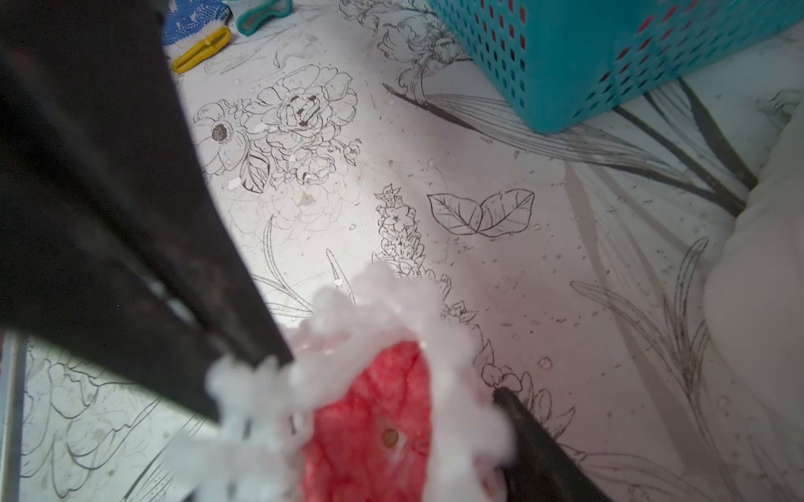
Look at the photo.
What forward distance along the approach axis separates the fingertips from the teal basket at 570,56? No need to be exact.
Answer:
It's 9 cm.
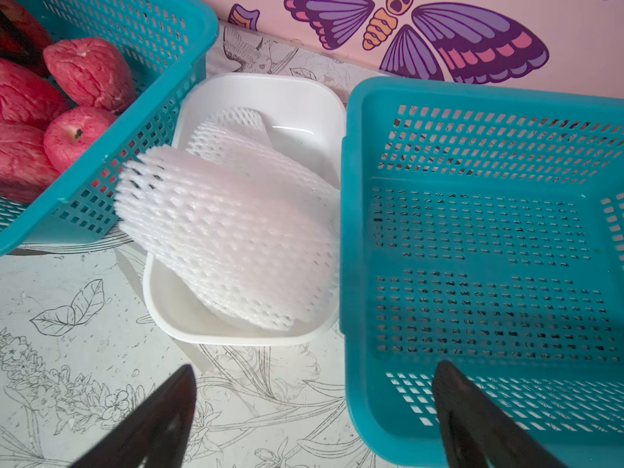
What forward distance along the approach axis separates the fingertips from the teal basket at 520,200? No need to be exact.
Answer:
It's 24 cm.
